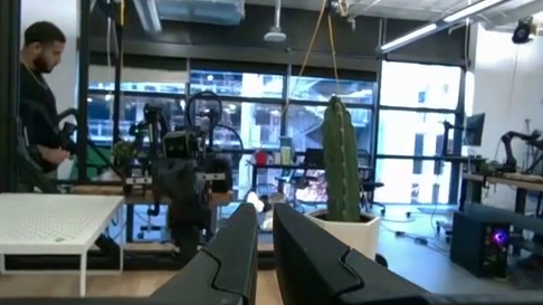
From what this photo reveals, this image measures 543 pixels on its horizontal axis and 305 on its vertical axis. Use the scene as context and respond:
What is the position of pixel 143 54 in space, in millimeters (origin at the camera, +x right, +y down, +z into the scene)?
(-1594, -1221, 4414)

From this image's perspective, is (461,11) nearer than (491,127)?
Yes

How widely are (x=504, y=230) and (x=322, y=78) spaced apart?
2.637m

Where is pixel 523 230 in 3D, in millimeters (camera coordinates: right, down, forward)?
(2212, 694, 3403)

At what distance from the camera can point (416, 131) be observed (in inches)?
199.80

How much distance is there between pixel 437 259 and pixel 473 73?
258.2cm

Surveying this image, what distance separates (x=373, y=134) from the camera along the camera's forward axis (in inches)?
195.97

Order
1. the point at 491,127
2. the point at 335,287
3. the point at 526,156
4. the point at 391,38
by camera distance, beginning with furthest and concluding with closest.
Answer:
the point at 391,38, the point at 491,127, the point at 526,156, the point at 335,287

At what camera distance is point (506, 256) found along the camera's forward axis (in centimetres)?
325.3

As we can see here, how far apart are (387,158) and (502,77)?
5.264 feet

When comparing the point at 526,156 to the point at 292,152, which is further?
the point at 292,152

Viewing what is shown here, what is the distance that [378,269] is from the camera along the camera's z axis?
0.224 ft

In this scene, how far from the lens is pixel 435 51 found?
5084mm

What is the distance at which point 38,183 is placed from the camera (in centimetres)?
67.5

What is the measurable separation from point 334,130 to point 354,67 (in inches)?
175.73

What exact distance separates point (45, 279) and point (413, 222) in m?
4.766

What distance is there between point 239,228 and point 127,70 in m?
4.715

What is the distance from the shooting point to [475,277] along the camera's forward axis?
3.182 meters

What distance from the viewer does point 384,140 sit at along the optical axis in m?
5.011

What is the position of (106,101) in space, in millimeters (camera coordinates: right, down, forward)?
(-1687, -526, 3587)

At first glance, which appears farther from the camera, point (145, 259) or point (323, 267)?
point (145, 259)

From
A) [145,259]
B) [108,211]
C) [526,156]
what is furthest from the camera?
[526,156]

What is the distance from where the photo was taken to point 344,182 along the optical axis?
691mm
